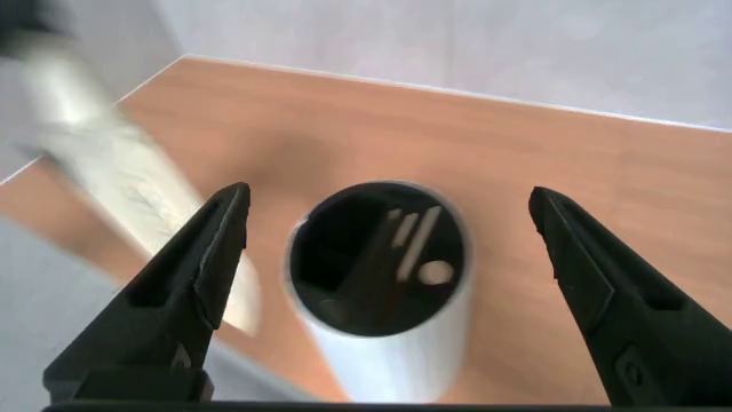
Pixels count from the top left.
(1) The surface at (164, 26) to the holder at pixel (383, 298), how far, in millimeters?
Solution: 1071 millimeters
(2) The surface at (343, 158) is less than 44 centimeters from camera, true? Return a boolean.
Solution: false
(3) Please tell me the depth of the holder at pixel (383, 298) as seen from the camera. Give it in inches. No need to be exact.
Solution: 11 inches
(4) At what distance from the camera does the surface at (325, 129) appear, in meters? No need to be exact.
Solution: 0.81 meters
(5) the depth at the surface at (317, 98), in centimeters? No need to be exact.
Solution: 88 centimeters
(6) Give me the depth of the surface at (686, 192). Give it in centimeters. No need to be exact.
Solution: 56 centimeters
